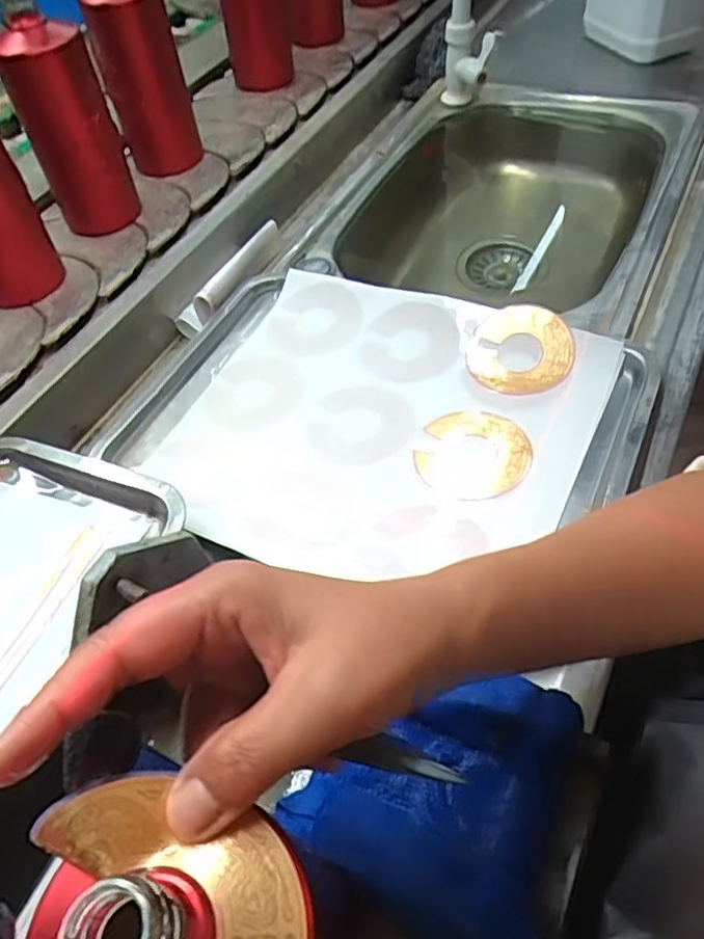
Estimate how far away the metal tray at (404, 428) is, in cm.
51.5
